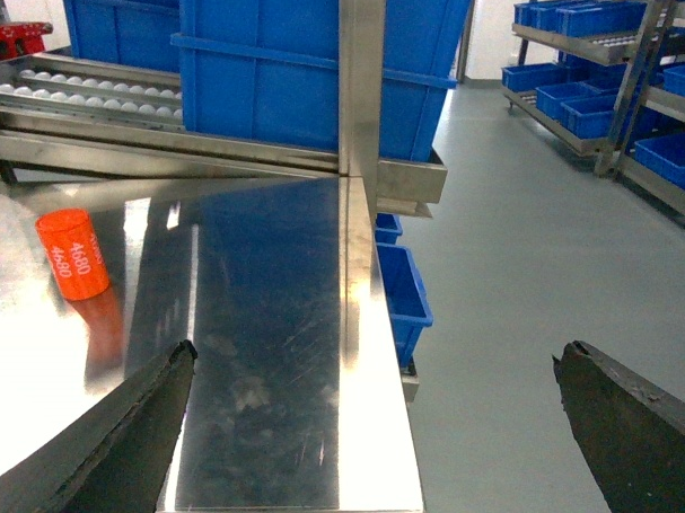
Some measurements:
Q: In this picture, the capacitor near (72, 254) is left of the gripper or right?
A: Left.
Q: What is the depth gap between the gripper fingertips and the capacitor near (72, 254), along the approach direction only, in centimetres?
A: 29.3 centimetres ahead.
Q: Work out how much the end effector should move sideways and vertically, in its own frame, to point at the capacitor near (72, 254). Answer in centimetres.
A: It's 26.3 centimetres left and 15.0 centimetres down.
